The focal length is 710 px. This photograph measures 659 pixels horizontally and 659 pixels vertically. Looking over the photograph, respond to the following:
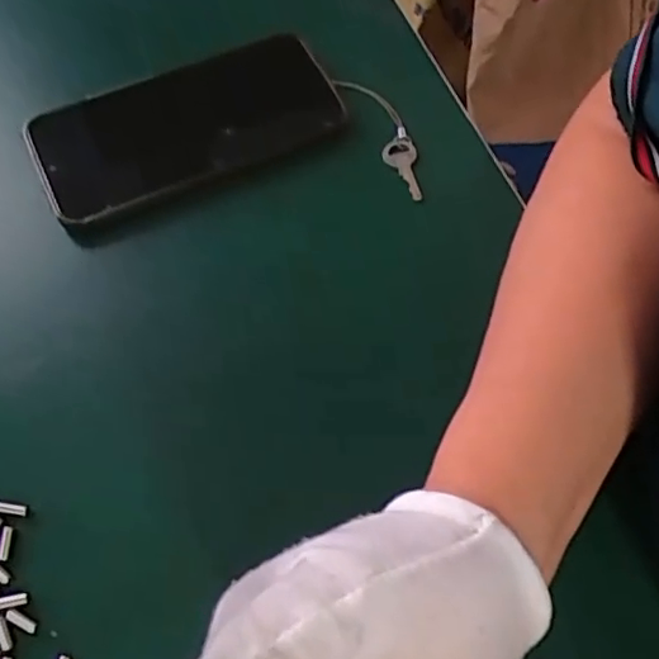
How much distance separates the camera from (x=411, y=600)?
0.557ft

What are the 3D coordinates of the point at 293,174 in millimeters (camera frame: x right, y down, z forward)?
(-19, -82, 373)

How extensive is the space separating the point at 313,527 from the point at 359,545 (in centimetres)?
11.8

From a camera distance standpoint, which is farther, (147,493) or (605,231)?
(147,493)

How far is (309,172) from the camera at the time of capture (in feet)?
1.22

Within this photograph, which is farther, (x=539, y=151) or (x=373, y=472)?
(x=539, y=151)

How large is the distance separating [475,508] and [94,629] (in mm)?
167

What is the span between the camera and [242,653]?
0.15 m

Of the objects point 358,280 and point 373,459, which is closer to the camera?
point 373,459

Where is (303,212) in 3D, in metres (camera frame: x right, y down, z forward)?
(-0.013, -0.060, 0.364)

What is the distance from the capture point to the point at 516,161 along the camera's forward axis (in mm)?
1036

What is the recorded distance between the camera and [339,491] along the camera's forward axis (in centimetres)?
30.0

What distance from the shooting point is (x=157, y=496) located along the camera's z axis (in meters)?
0.30

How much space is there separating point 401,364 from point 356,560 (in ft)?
0.54

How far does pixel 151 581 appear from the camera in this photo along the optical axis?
0.28m

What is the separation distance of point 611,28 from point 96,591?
0.93 meters

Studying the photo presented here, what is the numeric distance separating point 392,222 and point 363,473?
0.13 meters

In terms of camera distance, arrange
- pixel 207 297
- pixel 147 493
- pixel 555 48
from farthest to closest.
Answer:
1. pixel 555 48
2. pixel 207 297
3. pixel 147 493

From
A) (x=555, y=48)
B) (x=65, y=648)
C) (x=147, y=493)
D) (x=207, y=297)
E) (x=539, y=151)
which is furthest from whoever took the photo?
(x=539, y=151)

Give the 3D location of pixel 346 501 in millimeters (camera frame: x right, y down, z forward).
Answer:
(7, 73, 299)

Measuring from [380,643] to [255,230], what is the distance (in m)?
0.23

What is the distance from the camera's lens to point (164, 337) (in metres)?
0.33

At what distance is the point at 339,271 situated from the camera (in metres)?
0.35
